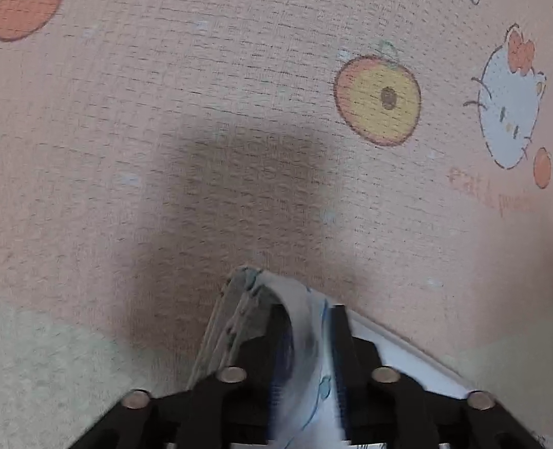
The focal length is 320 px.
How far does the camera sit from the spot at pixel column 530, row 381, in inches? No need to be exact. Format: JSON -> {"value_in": 8}
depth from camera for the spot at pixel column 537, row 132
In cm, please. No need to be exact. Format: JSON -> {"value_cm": 26}
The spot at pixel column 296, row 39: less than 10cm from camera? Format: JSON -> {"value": false}
